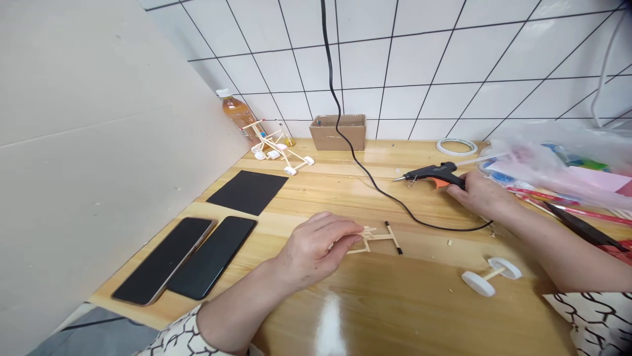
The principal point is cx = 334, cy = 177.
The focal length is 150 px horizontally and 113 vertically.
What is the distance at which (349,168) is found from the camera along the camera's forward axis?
41.2cm

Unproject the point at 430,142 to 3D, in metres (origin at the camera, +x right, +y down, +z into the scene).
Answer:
(0.282, -0.137, 0.453)

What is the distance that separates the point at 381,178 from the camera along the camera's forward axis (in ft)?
1.22

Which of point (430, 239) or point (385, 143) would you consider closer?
point (430, 239)

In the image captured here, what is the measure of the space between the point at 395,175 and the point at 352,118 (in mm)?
238

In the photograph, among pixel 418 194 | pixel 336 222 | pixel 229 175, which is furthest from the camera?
pixel 229 175

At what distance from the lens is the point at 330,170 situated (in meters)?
0.41

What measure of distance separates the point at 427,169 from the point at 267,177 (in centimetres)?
46.2

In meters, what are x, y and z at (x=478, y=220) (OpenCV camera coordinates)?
(0.260, 0.101, 0.278)

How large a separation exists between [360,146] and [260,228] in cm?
36.5

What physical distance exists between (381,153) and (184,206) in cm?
53.7

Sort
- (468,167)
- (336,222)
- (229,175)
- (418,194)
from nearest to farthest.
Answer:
(336,222) < (418,194) < (468,167) < (229,175)

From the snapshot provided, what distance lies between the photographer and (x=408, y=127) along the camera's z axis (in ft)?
1.46

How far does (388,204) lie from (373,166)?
5.78 inches

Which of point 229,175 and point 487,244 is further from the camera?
point 229,175

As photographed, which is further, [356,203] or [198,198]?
[198,198]

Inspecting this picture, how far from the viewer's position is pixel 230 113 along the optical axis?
0.40 meters

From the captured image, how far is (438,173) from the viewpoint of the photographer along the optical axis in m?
0.32

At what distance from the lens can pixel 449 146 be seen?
437mm

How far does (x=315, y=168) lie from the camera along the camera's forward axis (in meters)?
0.42

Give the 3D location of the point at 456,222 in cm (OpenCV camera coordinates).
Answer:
(22.2, 10.5, 27.9)

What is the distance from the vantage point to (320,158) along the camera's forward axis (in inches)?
18.17

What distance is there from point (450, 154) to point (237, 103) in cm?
58.1
